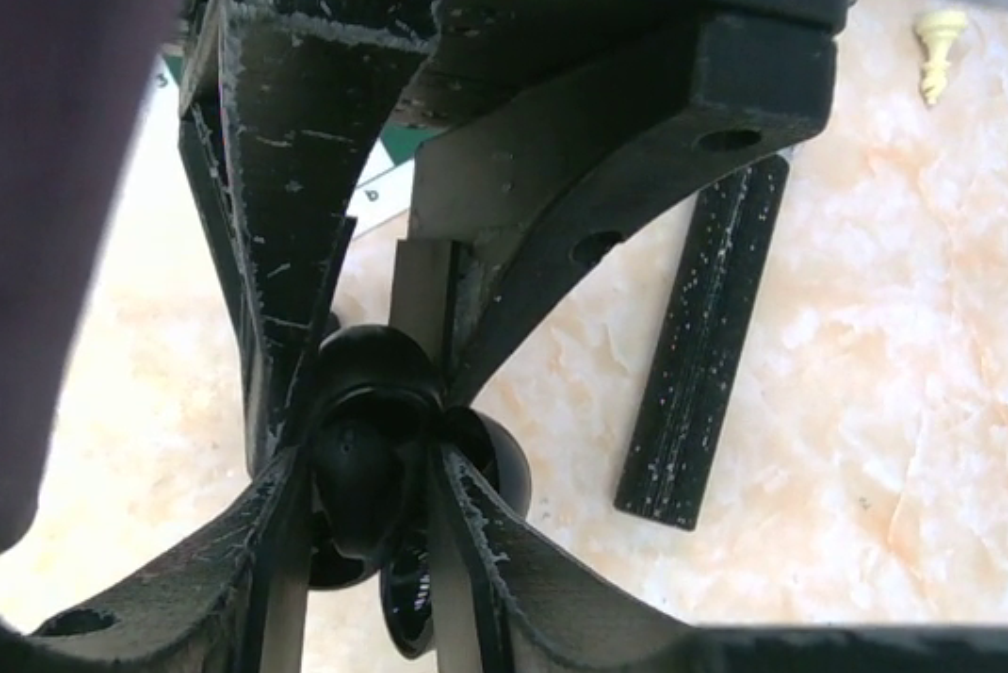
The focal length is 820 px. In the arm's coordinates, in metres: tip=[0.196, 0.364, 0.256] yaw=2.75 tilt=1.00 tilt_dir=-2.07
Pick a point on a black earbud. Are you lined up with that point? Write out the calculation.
Black earbud: pixel (357, 464)
Where the gripper would land if it went straight down: (370, 459)
Error right in the picture ≈ -0.004 m
Error up in the picture ≈ -0.001 m
Picture right, in the arm's axes = (cos(yaw), sin(yaw)) = (cos(2.75), sin(2.75)) = (-0.924, 0.382)
Picture up, in the arm's axes = (-sin(yaw), cos(yaw)) = (-0.382, -0.924)
Move = error right × picture right + error up × picture up = -0.004 × (-0.924, 0.382) + (-0.001) × (-0.382, -0.924) = (0.004, -0.001) m
Goal = tip + move = (0.196, 0.364) + (0.004, -0.001) = (0.200, 0.363) m
Length of the move = √(0.004² + (-0.001)²) = 0.004 m
Lined up (within 0.02 m)? 0.004 < 0.02, so yes
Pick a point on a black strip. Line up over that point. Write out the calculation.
Black strip: pixel (707, 342)
Where the gripper would land if it went straight down: (370, 459)
Error right in the picture ≈ 0.191 m
Error up in the picture ≈ 0.052 m
Picture right, in the arm's axes = (cos(yaw), sin(yaw)) = (cos(2.75), sin(2.75)) = (-0.924, 0.382)
Picture up, in the arm's axes = (-sin(yaw), cos(yaw)) = (-0.382, -0.924)
Move = error right × picture right + error up × picture up = 0.191 × (-0.924, 0.382) + 0.052 × (-0.382, -0.924) = (-0.196, 0.025) m
Goal = tip + move = (0.196, 0.364) + (-0.196, 0.025) = (0.000, 0.389) m
Length of the move = √((-0.196)² + 0.025²) = 0.198 m
Lined up to begin with (within 0.02 m)? 0.198 ≥ 0.02, so no
